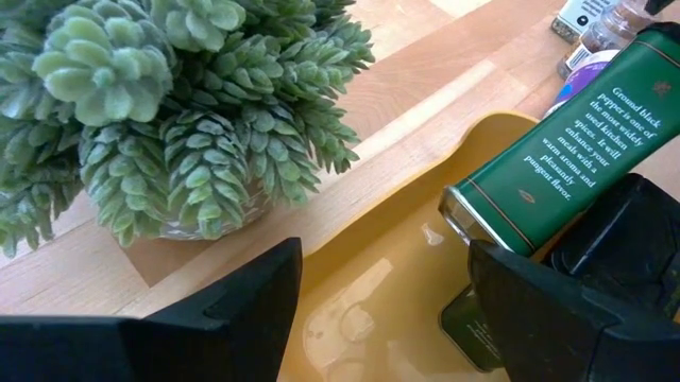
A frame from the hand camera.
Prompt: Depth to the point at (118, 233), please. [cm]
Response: 8.0 cm or so.

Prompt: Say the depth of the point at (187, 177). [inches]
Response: 3.1 in or so.

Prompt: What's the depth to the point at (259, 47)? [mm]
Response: About 83 mm.

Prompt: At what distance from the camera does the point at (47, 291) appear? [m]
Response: Roughly 0.145 m.

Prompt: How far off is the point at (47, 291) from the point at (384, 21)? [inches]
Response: Somewhere around 11.1 in.

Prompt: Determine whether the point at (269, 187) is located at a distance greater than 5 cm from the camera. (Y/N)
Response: Y

